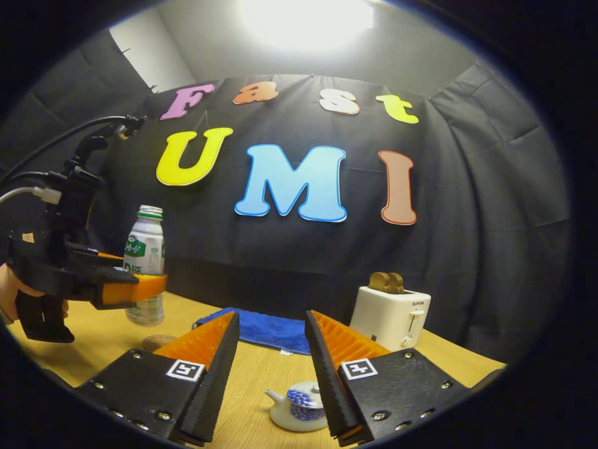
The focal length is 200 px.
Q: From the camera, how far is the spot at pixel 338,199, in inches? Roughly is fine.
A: 27 in.
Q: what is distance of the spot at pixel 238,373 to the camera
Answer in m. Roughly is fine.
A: 0.24 m.
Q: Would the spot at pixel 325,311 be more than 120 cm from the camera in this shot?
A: No.
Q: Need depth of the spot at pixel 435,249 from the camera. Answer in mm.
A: 642 mm.
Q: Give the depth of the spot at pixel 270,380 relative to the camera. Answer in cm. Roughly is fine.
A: 24 cm.
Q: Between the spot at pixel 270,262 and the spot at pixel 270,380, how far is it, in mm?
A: 441 mm.
